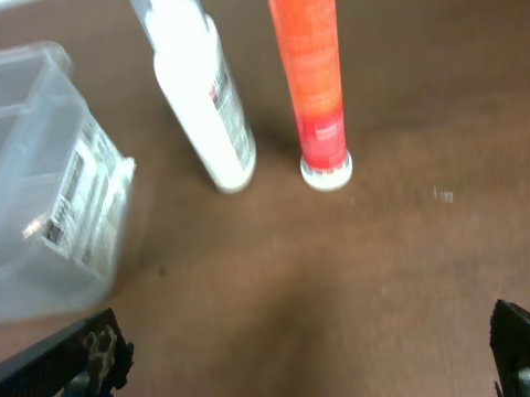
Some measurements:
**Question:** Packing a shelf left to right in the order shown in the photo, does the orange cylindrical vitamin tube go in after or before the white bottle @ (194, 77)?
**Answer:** After

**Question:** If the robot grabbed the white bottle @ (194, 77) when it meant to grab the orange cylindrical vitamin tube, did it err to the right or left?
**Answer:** Left

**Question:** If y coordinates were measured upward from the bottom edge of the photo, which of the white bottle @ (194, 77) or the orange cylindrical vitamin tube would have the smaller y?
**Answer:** The white bottle

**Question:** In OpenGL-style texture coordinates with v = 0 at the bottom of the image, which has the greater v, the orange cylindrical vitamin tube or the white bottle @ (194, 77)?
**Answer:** The orange cylindrical vitamin tube

